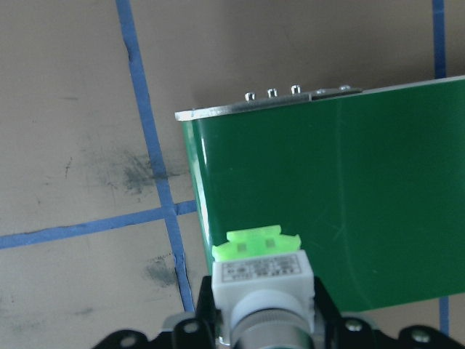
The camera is 10.8 inches above the table.
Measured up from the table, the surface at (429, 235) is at 2.8 inches.
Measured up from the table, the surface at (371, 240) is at 2.8 inches.
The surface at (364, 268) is 2.9 inches above the table.
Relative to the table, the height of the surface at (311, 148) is 2.8 inches.
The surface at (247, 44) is 0.0 inches above the table.
